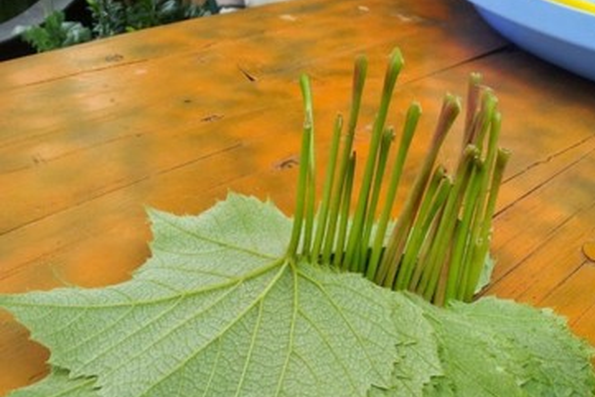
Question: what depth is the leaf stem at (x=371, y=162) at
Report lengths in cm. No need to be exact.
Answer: around 47 centimeters

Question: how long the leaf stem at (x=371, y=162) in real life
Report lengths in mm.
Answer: around 93 millimeters

